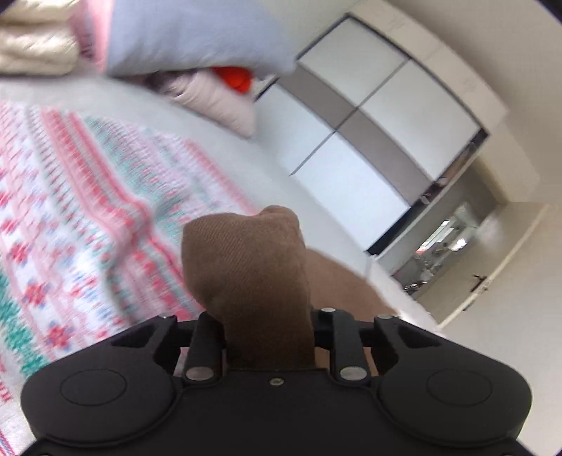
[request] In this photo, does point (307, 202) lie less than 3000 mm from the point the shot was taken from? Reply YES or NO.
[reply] YES
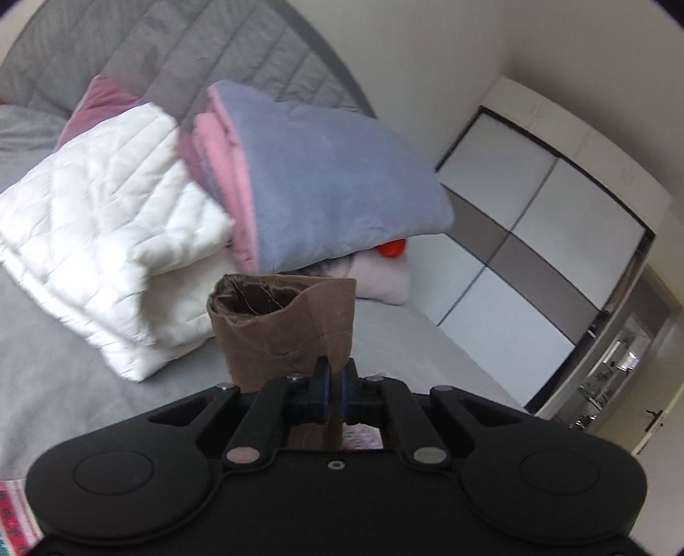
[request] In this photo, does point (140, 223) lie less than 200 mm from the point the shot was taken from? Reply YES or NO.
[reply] NO
